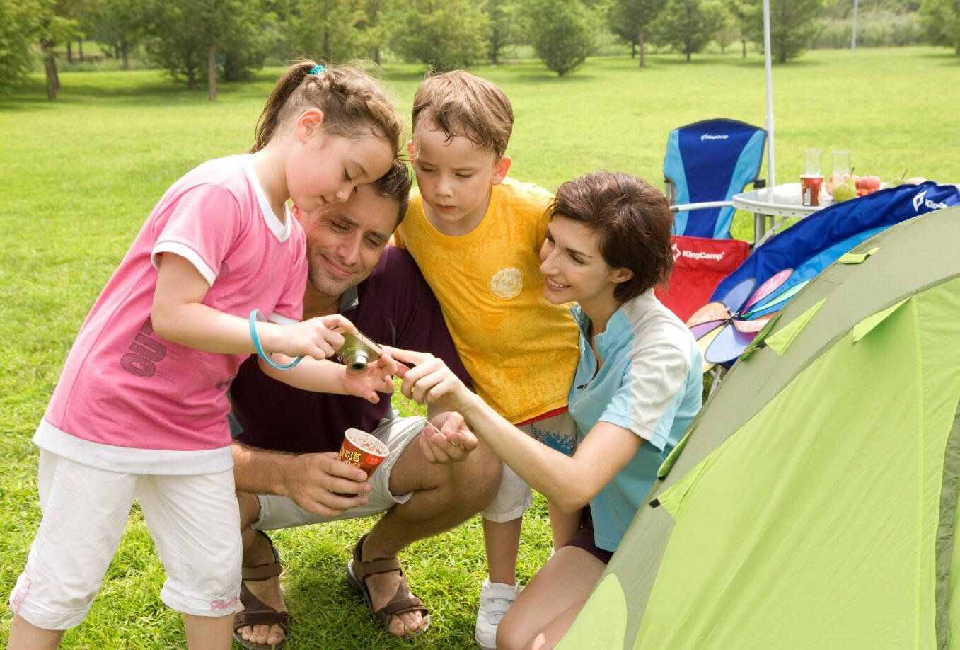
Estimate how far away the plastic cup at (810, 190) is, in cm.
527.7
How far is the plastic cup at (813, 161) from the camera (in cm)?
556.6
